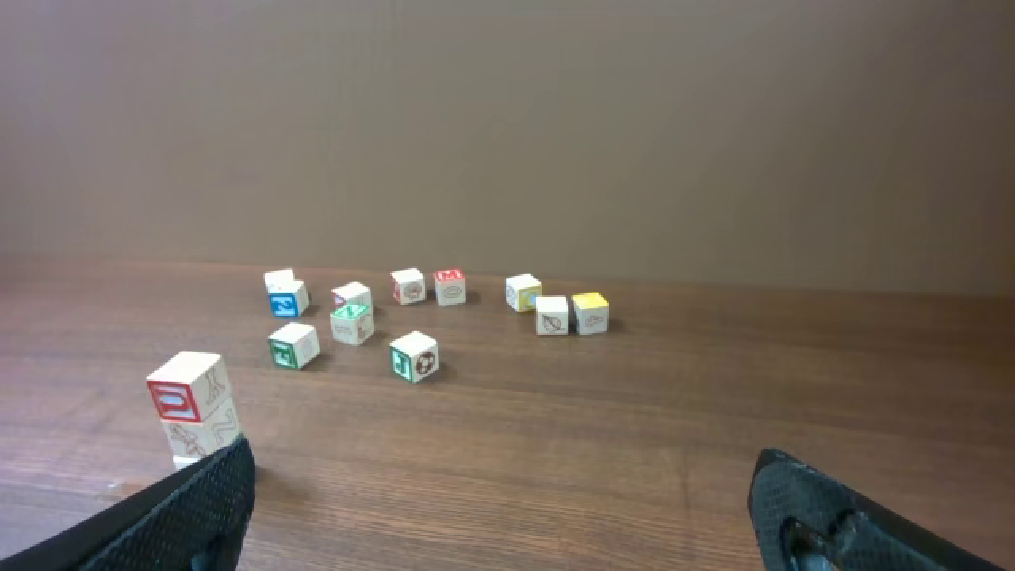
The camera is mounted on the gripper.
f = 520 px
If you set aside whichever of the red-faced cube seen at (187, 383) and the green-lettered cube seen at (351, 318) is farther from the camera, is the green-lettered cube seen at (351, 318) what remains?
No
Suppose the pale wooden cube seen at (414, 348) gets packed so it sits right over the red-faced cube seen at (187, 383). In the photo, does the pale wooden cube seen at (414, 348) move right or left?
Left
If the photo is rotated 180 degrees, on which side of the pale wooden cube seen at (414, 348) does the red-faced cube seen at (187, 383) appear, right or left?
Right
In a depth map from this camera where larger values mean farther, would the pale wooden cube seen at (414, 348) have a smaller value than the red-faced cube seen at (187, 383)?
No
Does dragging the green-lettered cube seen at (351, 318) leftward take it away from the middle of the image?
Yes
